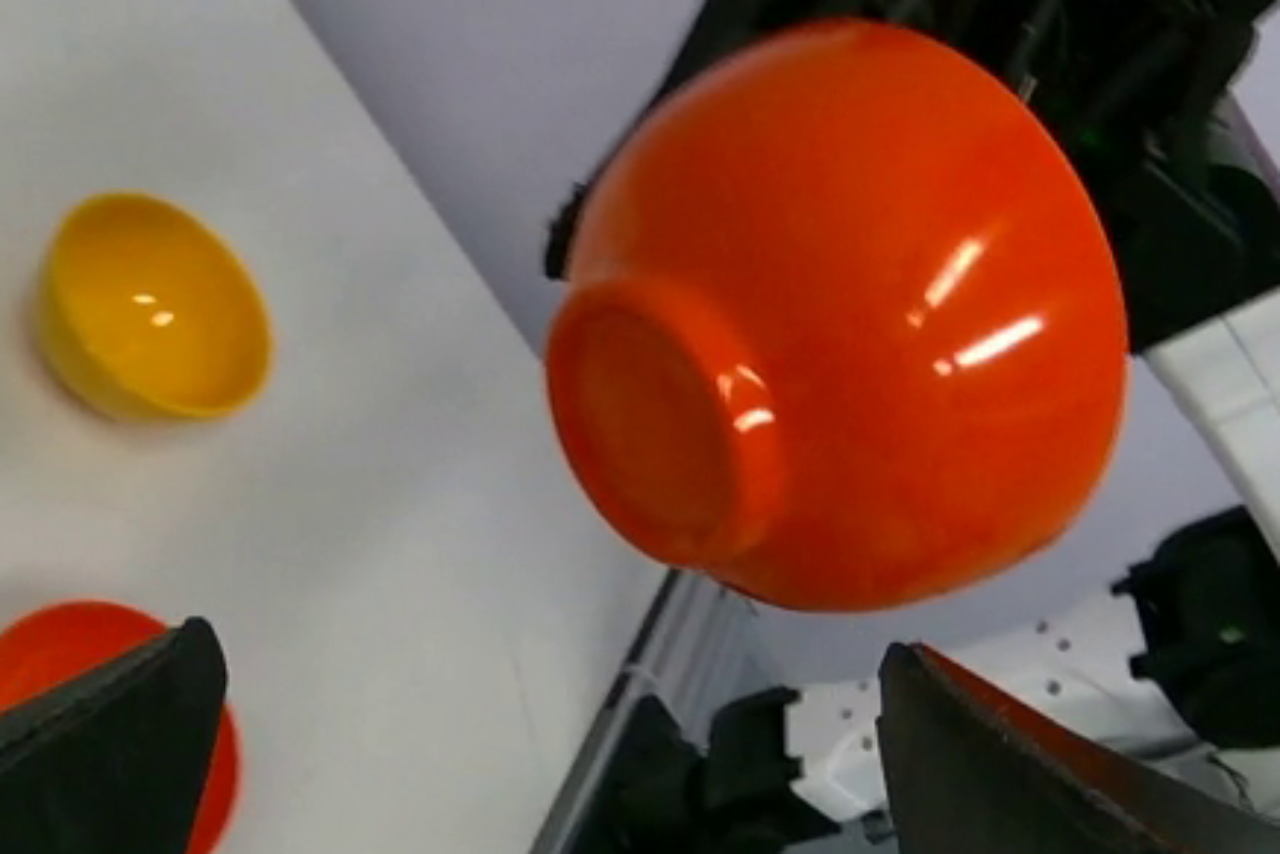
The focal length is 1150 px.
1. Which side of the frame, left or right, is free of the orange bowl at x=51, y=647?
right
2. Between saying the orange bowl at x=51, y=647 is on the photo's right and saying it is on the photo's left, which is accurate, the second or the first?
the second
